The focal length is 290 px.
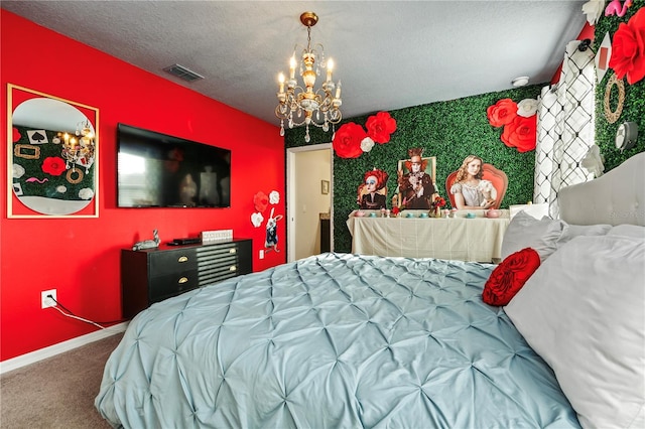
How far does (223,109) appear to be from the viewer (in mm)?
3783

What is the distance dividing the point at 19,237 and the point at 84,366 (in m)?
1.03

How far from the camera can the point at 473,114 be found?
363 cm

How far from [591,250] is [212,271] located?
9.72 ft

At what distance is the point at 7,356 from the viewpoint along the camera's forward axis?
80.5 inches

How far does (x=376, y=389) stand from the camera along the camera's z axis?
760 millimetres

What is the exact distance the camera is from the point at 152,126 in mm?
2994

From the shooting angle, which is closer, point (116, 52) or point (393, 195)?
point (116, 52)

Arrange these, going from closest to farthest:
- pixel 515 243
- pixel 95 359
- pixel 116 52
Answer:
pixel 515 243
pixel 95 359
pixel 116 52

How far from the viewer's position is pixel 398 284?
158 centimetres

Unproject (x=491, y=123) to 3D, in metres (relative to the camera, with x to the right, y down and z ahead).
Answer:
(2.04, -1.10, 3.54)

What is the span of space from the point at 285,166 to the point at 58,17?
10.3 ft

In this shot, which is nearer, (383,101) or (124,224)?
(124,224)

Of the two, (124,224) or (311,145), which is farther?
(311,145)

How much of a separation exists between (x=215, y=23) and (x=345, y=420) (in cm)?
257

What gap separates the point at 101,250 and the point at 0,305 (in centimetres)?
69

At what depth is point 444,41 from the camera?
2424 millimetres

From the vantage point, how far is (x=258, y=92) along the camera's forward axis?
341 cm

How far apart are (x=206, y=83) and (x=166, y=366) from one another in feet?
9.74

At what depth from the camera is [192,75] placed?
2961 millimetres

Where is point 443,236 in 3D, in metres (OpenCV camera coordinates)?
(1.46, 0.26, 3.53)

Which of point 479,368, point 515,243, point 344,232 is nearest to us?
point 479,368

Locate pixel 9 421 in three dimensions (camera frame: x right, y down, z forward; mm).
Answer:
(-1624, 1075, 1520)
